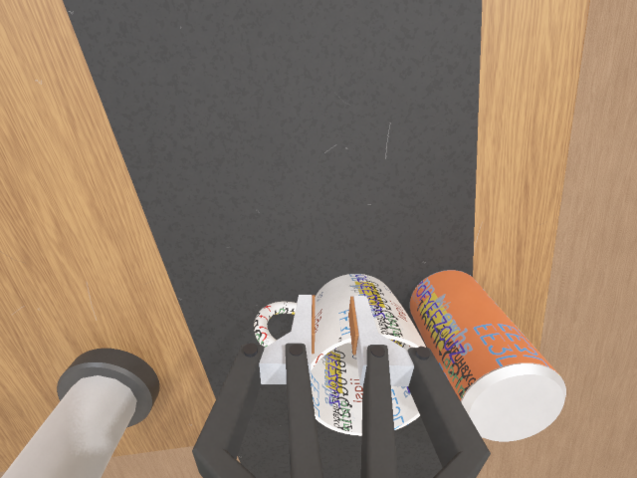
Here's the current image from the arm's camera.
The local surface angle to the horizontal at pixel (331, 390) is 86 deg.
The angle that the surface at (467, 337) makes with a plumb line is 0 deg.
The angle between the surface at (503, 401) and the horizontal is 0 deg.
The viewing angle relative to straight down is 24 deg.
